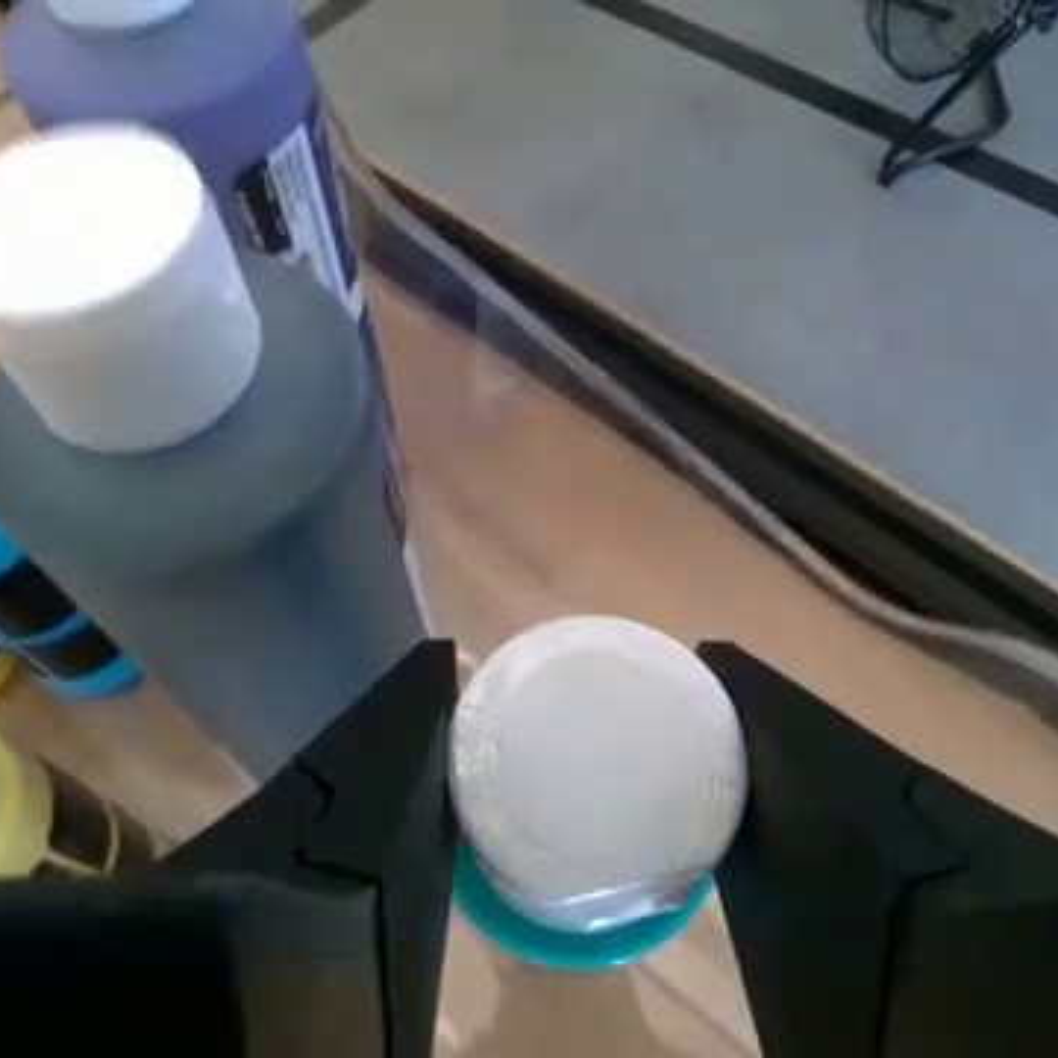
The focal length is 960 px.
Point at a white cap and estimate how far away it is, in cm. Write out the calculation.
Location: (595, 747)
Endpoints: (560, 618), (635, 917)
Size in the image = √((635 - 560)² + (917 - 618)²) = 308 px
True size ≈ 2.7 cm
Distance from the camera = focal length · true size / size in the image = 960 · 2.7 / 308 = 8.4 cm
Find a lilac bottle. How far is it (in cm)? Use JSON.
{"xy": [195, 107], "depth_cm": 14.8}
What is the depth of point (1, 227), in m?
0.093
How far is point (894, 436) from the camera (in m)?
1.257
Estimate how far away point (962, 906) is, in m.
0.056
